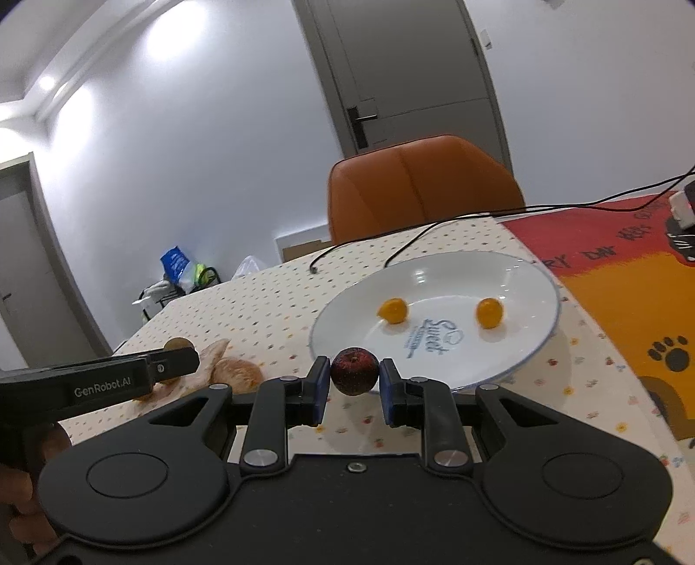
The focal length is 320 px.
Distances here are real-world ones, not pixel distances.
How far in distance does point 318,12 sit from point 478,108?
1.02 metres

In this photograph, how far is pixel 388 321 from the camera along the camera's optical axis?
0.31 meters

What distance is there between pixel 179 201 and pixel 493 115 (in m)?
1.92

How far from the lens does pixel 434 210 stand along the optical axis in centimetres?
73.9

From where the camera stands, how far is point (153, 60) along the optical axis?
139.0 centimetres

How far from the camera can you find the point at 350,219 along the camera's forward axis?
64.9 centimetres

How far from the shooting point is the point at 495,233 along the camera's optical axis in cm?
45.4

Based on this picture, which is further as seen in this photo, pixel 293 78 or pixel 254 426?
pixel 293 78

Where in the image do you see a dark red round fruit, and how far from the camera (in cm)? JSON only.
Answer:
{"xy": [354, 370], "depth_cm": 13.0}

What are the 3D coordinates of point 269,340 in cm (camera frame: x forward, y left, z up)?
(36.1, 10.1, -6.1)

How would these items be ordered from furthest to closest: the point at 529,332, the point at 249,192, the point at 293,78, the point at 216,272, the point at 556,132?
the point at 216,272, the point at 249,192, the point at 293,78, the point at 556,132, the point at 529,332

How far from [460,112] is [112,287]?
280.2 centimetres

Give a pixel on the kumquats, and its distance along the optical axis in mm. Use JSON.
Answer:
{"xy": [393, 310], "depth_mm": 305}

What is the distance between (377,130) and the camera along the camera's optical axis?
1.55m

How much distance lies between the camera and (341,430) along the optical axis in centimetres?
21.4

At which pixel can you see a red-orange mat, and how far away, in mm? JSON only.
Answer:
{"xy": [629, 304], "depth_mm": 222}

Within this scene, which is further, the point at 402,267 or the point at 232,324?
the point at 232,324

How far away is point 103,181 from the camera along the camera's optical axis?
1756 millimetres

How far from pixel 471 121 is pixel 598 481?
5.876 ft

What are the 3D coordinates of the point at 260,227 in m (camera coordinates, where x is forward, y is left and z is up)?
(1.828, 0.570, 0.351)
